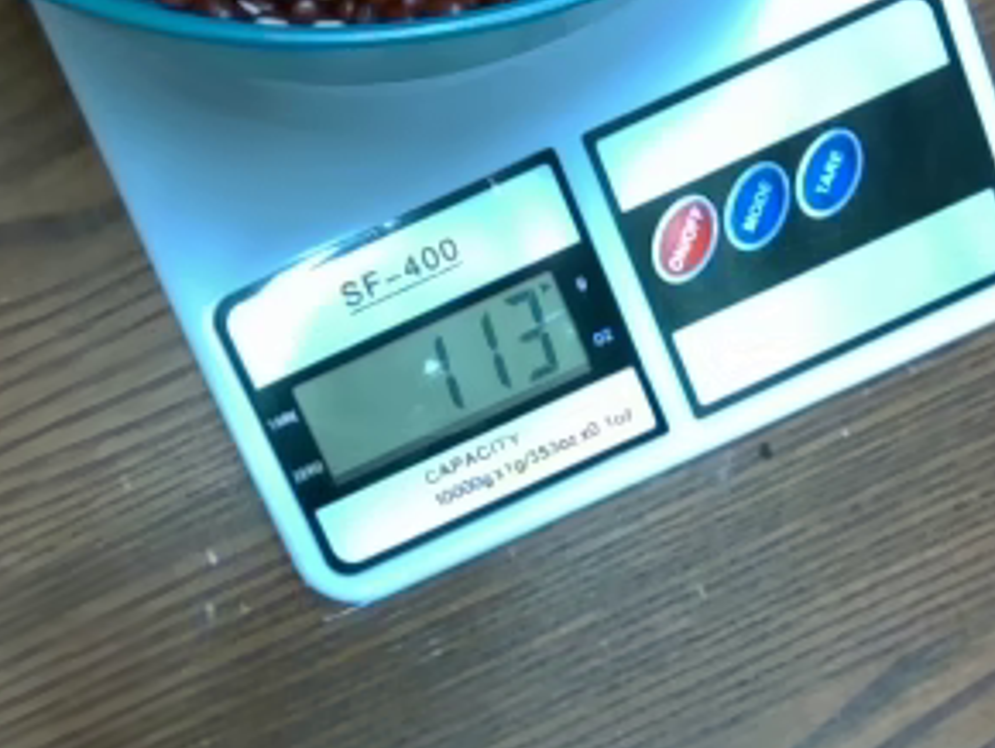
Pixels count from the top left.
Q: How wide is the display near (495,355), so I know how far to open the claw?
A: 0.8 in
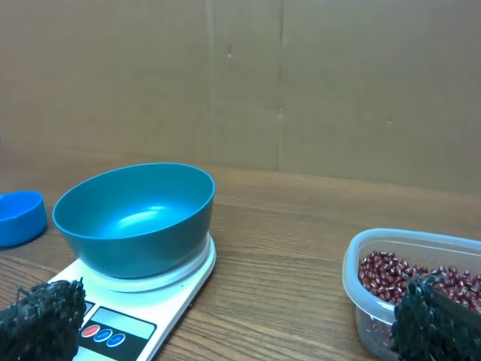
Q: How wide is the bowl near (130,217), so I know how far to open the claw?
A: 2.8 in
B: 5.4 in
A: B
